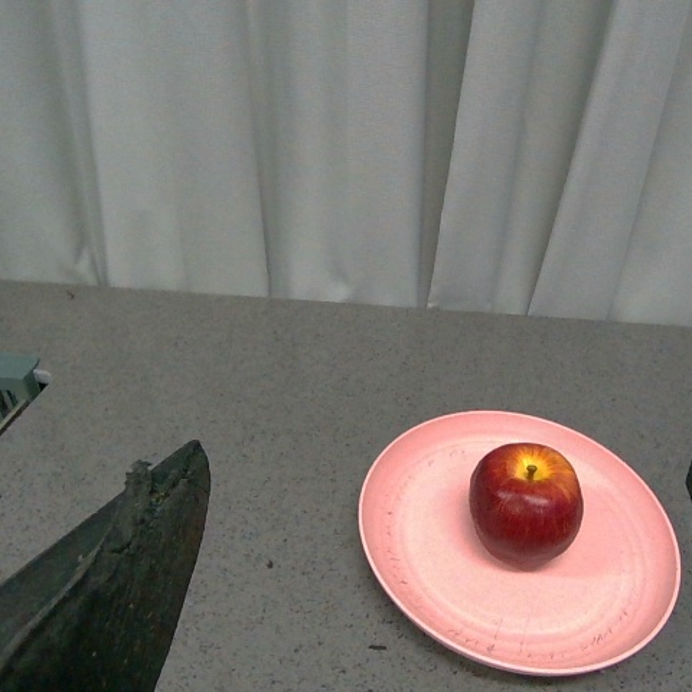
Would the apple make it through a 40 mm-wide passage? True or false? False
